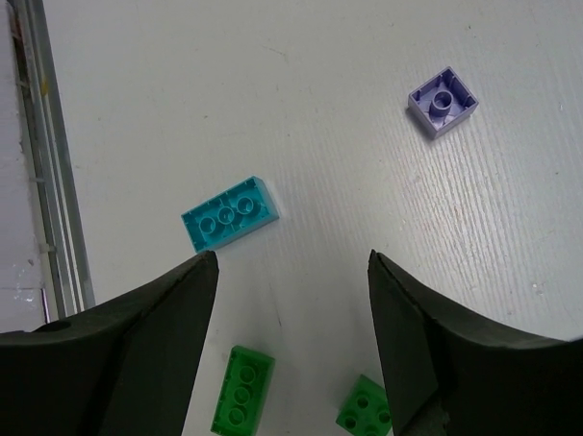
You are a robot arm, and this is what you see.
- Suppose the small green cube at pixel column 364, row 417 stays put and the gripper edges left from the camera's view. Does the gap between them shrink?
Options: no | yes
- no
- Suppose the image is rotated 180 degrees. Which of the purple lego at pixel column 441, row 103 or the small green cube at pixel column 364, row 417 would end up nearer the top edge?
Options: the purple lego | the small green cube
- the small green cube
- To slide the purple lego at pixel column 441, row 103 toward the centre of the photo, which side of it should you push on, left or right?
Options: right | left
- right
